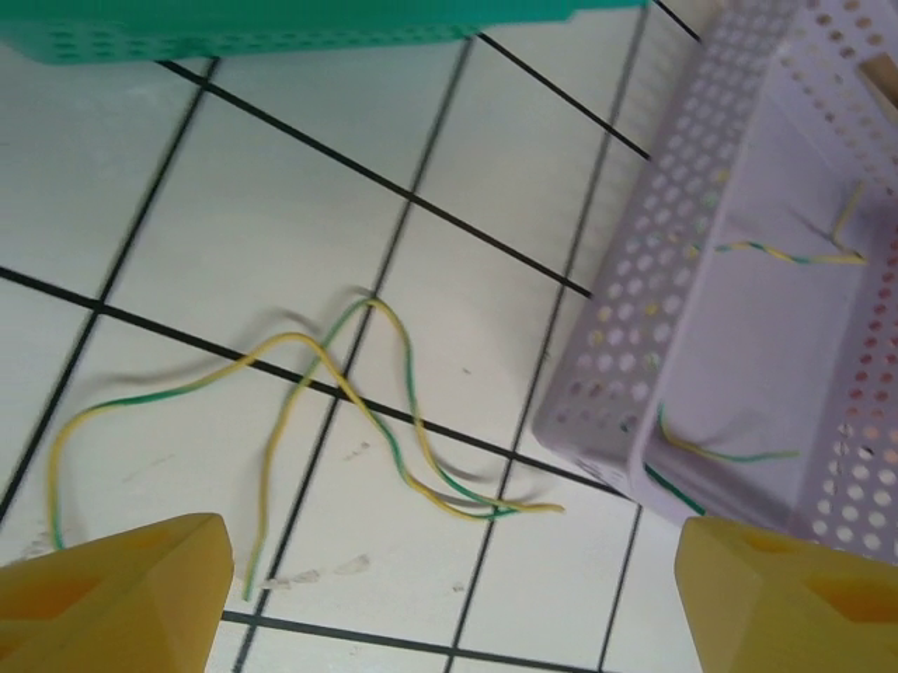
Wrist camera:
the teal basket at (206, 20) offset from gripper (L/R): Left: 5.9 cm.
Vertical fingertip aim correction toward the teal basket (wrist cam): Up.
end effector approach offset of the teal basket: 8.3 cm.
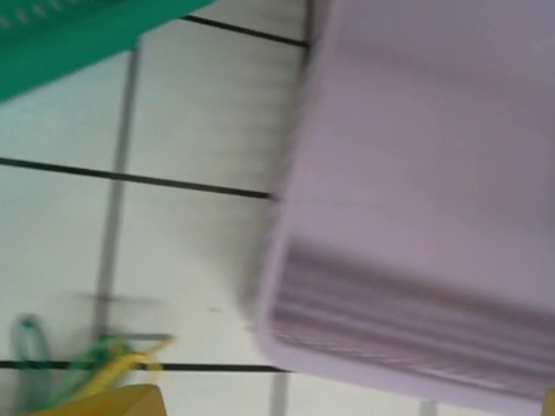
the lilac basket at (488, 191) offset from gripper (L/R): Right: 9.7 cm.
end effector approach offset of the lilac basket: 27.6 cm.
